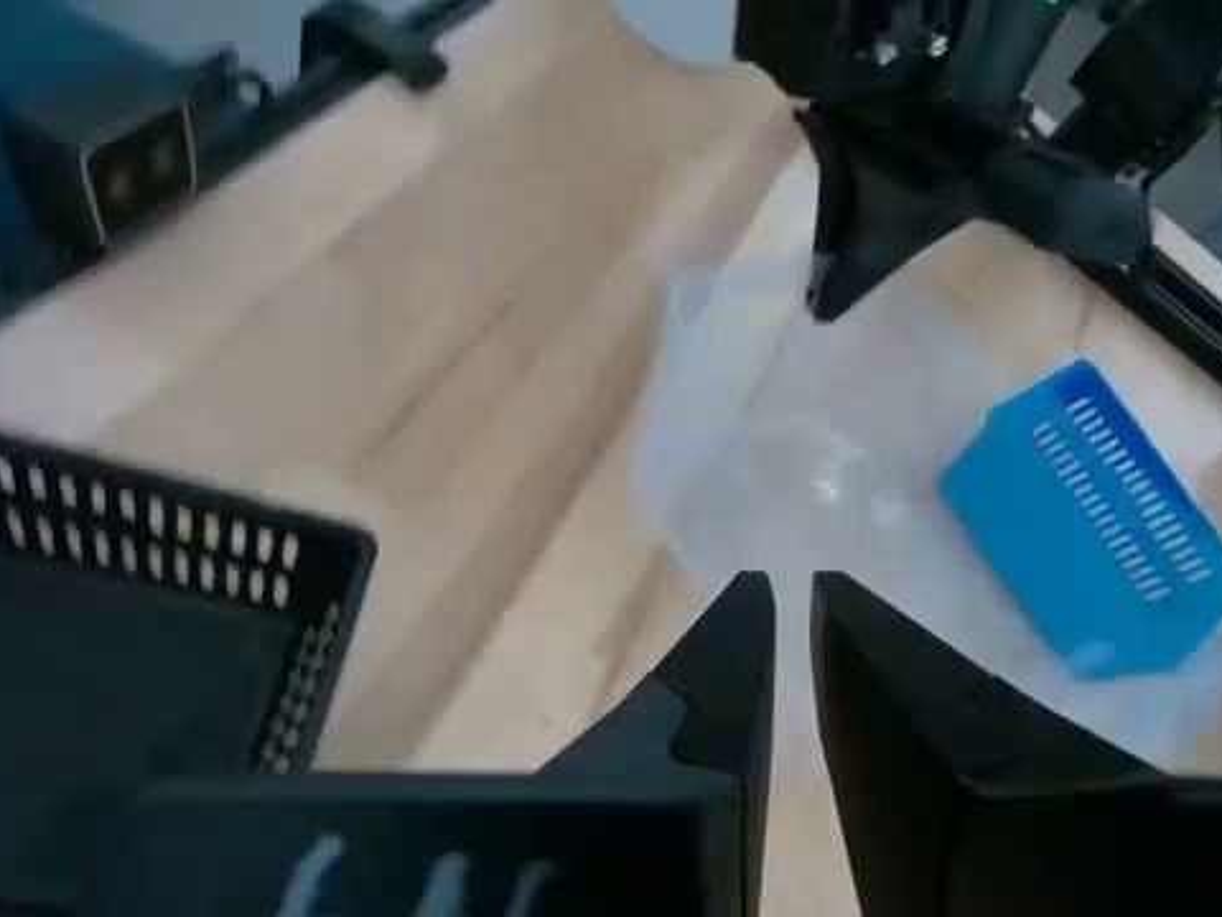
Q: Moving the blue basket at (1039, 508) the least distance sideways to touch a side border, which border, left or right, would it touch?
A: right
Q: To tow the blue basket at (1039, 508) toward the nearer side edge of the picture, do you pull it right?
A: yes
